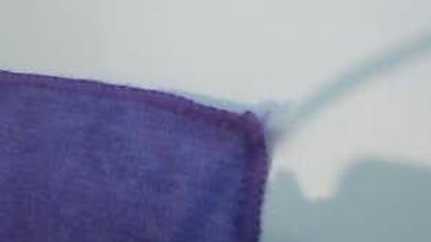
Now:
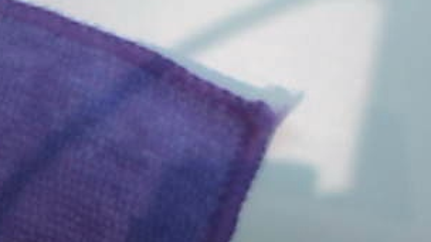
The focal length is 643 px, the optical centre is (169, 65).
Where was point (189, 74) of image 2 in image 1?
[195, 104]
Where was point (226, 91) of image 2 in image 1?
[224, 111]
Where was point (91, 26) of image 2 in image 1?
[123, 85]
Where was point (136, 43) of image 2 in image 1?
[156, 89]
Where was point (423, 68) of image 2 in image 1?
[379, 57]
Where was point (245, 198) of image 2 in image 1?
[264, 201]
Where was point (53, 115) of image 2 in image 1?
[102, 159]
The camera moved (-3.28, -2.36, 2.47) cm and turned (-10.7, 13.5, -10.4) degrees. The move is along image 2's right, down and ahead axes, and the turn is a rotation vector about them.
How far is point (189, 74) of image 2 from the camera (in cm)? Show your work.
Match in image 1: (195, 104)
Lens distortion: small
Corrected for the turn = (195, 104) rotated by (10.7, -13.5, 10.4) degrees = (45, -27)
Disparity in x = 45 - 189 = -144 px
Pixels from centre = 45 - 169 = -124 px
Depth = (focal length * move right - pixels from centre * move ahead) / disparity = (643 * (-3.28) - (-124) * 2.47) / (-144) = (-2109.04 - (-306.28)) / (-144) = -1802.76 / (-144) = 12.5 cm
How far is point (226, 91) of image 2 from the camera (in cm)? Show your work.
Match in image 1: (224, 111)
Lens distortion: small
Corrected for the turn = (224, 111) rotated by (10.7, -13.5, 10.4) degrees = (74, -14)
Disparity in x = 74 - 226 = -152 px
Pixels from centre = 74 - 169 = -95 px
Depth = (focal length * move right - pixels from centre * move ahead) / disparity = (643 * (-3.28) - (-95) * 2.47) / (-152) = (-2109.04 - (-234.65)) / (-152) = -1874.39 / (-152) = 12.3 cm
